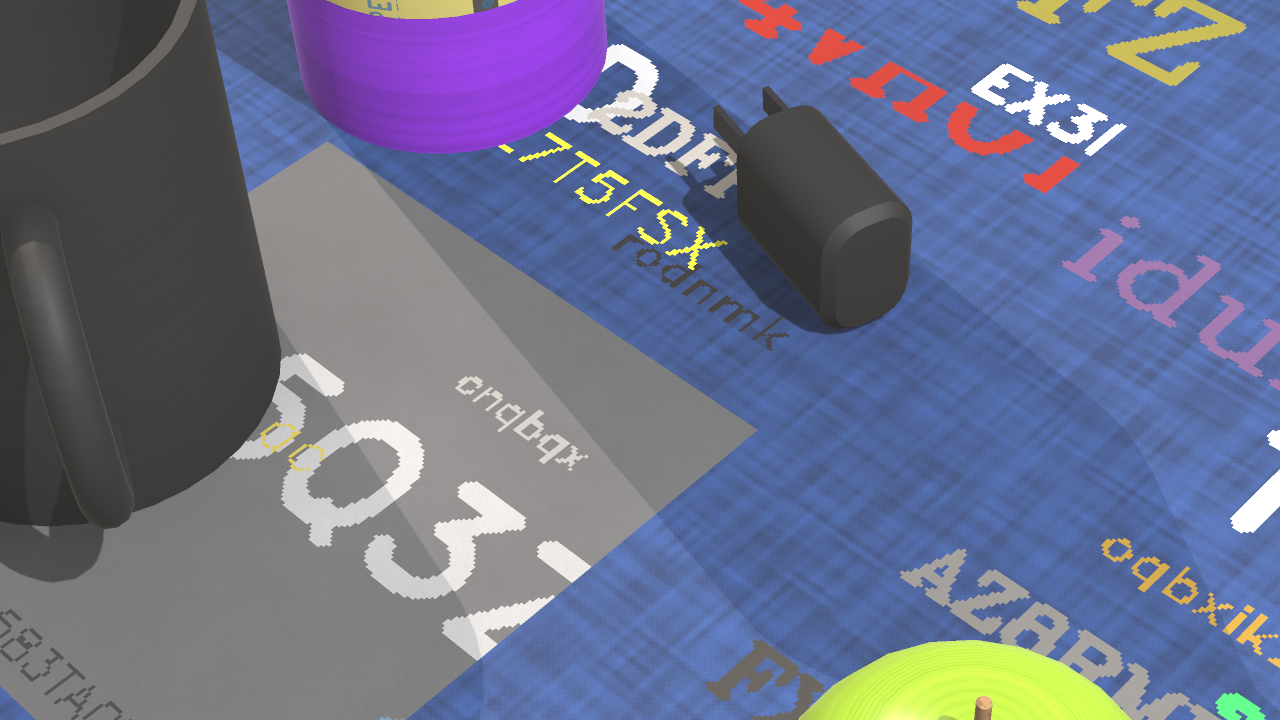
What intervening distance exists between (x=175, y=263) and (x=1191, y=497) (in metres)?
0.206

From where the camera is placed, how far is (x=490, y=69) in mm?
540

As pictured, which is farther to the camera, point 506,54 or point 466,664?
point 506,54

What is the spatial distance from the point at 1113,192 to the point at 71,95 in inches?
9.15

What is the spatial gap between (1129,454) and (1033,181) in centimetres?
8.4

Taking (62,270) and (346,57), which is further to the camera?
(346,57)

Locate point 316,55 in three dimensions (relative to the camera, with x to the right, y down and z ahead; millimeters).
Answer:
(-76, -71, 552)

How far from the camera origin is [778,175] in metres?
0.501

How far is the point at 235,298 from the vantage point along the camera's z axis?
1.557 ft

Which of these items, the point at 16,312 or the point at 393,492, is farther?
the point at 393,492

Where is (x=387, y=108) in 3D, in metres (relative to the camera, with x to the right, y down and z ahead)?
(-0.059, -0.059, 0.549)

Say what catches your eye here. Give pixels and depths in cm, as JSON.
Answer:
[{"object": "mug", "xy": [128, 260], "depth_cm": 44.0}]

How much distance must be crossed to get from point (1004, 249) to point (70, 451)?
0.216 m

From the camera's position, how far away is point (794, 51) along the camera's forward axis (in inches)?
22.71

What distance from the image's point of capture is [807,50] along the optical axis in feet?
1.893

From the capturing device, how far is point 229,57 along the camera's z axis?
1.918 feet

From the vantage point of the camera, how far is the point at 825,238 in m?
0.488

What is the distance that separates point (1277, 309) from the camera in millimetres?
510
